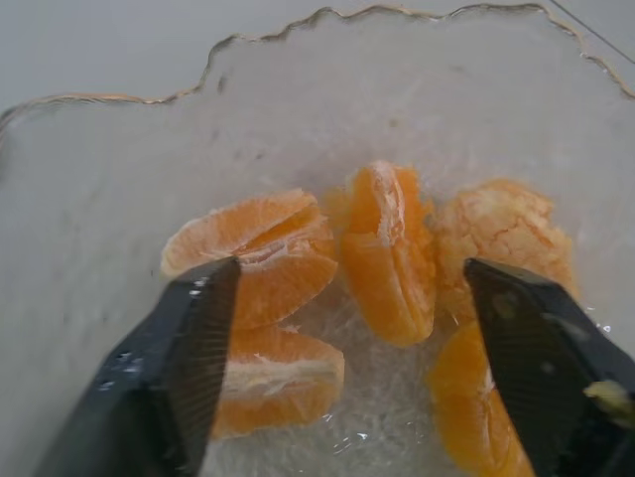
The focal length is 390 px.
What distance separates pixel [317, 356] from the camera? 10.8 centimetres
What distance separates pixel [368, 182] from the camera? 12.3 centimetres
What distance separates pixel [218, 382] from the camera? 8.2 centimetres
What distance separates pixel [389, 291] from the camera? 11.6 centimetres
